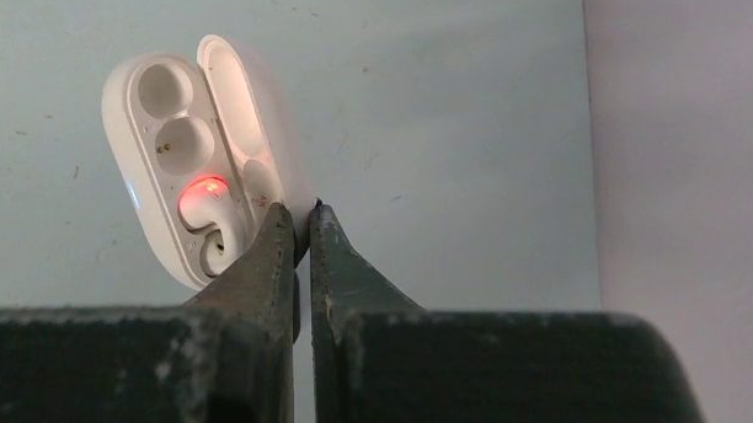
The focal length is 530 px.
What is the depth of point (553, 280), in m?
0.52
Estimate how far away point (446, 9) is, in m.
0.42
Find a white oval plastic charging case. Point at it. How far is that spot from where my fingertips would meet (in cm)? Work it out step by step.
Where the fingertips would meet: pixel (304, 214), depth ≈ 14.9 cm
White oval plastic charging case: pixel (195, 119), depth ≈ 13.9 cm
Ahead = object depth - fingertip depth = 13.9 - 14.9 = -1.0 cm
Right of the fingertips ≈ -2.9 cm
Down from the fingertips ≈ -2.6 cm
Straight-line distance = √(ahead² + right² + down²) = √((-1.0)² + (-2.9)² + (-2.6)²) = 4.0 cm
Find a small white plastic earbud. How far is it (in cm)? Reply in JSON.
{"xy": [204, 207], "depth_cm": 13.6}
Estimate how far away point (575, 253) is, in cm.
52.6
